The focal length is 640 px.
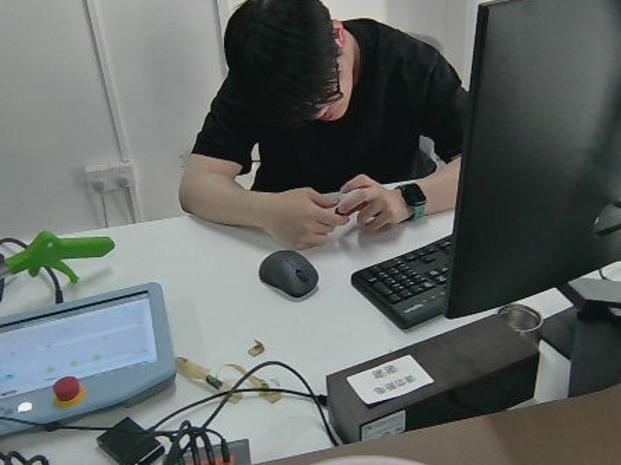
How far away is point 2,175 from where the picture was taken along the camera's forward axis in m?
2.31

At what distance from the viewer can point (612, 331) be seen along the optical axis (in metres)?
0.77

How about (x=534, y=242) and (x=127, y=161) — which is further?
(x=127, y=161)

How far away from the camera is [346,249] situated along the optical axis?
1.05 m

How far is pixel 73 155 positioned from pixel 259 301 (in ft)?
5.36

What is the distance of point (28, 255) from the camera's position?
0.92 metres

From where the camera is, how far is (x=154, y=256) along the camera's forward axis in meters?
1.07

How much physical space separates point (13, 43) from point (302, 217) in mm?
1581

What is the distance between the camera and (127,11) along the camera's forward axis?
213.3 centimetres

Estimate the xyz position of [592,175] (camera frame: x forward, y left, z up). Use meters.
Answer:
(0.632, -0.279, 0.057)

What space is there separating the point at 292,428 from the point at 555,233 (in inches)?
14.03

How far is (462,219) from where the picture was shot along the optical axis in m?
0.59

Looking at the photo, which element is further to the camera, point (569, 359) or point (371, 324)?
point (371, 324)

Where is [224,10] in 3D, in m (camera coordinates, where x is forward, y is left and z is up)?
(2.193, 0.295, 0.764)

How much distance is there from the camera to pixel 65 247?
959mm

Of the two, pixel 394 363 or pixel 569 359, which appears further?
pixel 569 359

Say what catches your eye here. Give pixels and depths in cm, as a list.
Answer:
- person (324, 103): 109.2 cm

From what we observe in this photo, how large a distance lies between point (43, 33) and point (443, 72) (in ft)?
4.89
